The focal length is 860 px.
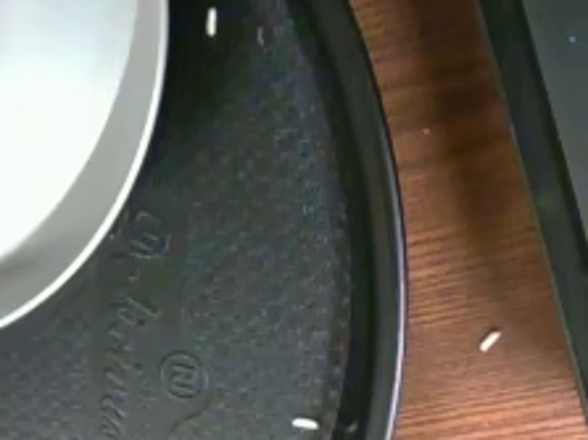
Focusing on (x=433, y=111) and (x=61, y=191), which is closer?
(x=433, y=111)

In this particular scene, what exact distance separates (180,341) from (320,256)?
0.047 metres

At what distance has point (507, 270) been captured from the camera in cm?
21.3

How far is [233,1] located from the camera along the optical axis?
215mm

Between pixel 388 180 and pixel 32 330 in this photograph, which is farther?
pixel 32 330

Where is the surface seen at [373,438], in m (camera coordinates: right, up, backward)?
(0.020, -0.055, -0.212)

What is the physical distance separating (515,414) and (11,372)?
5.72 inches

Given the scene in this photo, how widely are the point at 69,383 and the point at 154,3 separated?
11.2cm

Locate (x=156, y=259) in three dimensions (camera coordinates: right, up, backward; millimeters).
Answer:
(-37, -11, -233)

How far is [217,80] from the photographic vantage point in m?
0.220

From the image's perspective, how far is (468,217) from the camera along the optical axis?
0.701 ft

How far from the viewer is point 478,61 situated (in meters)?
0.206

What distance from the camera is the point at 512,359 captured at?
21.7 centimetres

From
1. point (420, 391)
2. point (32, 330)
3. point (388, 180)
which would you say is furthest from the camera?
point (32, 330)

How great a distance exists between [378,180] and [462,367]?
5.7 centimetres

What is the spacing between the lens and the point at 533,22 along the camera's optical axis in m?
0.199

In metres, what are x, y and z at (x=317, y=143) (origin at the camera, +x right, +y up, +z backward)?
(0.006, 0.019, -0.217)

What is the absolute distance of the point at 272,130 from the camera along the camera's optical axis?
0.717ft

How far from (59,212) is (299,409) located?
85mm

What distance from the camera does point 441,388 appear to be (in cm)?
22.4

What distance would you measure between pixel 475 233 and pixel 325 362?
0.171 ft

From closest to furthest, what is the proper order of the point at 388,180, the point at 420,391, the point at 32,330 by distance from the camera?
1. the point at 388,180
2. the point at 420,391
3. the point at 32,330

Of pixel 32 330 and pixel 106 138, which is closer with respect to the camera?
pixel 106 138
